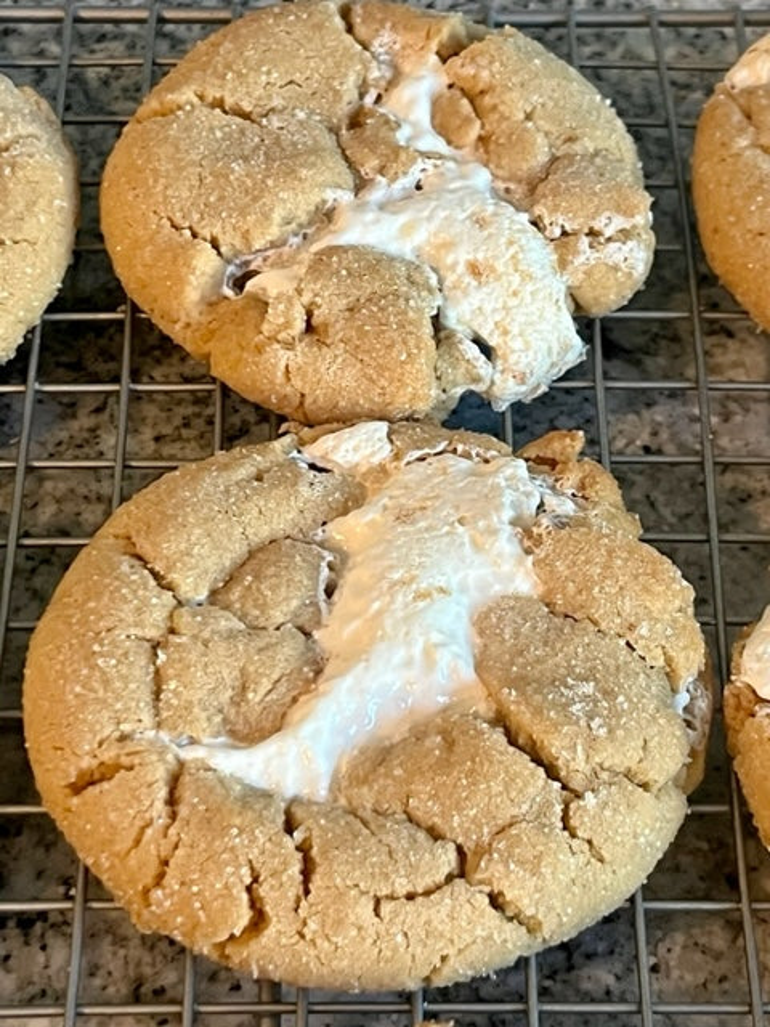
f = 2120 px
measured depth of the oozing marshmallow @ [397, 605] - 0.262 m
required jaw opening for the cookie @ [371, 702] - 0.082 m
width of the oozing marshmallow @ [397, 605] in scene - 0.028 m
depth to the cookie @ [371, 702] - 0.256 m
